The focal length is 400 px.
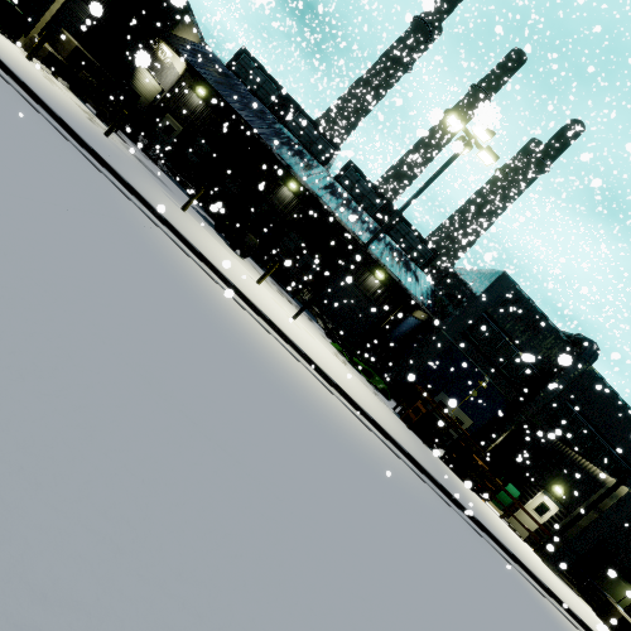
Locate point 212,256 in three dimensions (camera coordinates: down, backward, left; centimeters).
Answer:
(-181, -1251, 323)

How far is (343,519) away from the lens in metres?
5.41

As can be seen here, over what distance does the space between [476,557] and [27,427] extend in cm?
1084

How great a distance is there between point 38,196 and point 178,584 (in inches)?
228

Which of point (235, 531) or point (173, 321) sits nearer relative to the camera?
point (235, 531)

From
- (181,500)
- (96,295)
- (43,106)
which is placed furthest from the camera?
(43,106)

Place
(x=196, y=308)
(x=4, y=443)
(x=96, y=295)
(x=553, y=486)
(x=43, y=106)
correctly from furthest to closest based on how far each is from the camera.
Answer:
(x=553, y=486) → (x=43, y=106) → (x=196, y=308) → (x=96, y=295) → (x=4, y=443)

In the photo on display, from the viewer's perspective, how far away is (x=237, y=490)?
3918mm

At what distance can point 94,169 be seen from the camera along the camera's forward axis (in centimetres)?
1025

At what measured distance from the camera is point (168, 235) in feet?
35.9

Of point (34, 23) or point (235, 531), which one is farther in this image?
point (34, 23)

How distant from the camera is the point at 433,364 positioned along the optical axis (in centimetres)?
2523

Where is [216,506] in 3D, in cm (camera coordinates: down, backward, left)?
(167, -345, 87)

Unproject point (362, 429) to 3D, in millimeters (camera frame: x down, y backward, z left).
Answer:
(3212, -11307, -1308)

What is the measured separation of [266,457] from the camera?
502 centimetres

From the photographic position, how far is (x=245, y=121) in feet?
78.4

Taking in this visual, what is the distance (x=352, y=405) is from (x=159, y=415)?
9.09 meters

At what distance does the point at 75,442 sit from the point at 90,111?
21315 millimetres

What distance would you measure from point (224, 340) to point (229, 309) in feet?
8.03

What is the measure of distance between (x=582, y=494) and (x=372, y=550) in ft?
64.2

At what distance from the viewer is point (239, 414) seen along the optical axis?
17.7 ft

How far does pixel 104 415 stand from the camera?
320 cm

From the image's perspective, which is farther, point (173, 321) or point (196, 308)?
point (196, 308)
